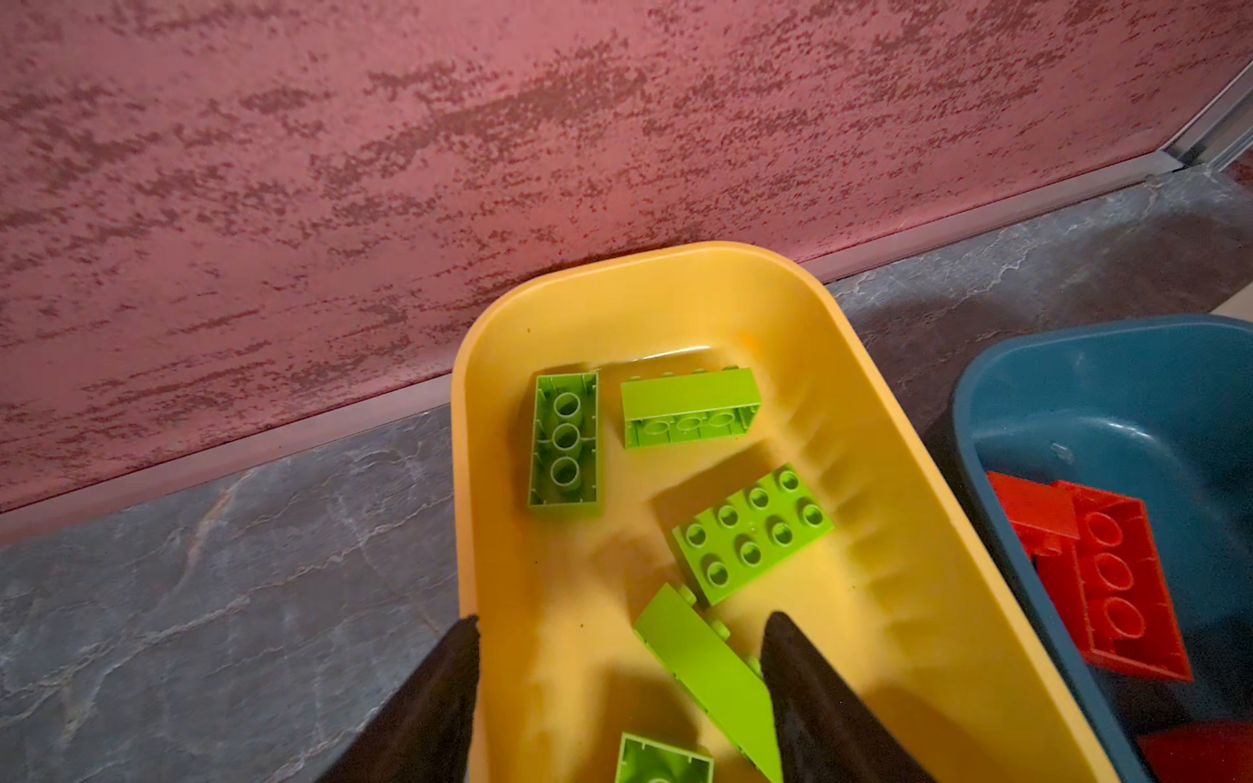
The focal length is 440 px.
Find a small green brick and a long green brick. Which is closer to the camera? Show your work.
Small green brick: pixel (741, 536), depth ≈ 18.5 cm
Long green brick: pixel (724, 686), depth ≈ 14.9 cm
Compare the depths: 14.9 < 18.5
Answer: long green brick
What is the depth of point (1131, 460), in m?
0.215
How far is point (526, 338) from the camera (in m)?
0.211
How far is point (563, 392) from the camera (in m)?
0.217
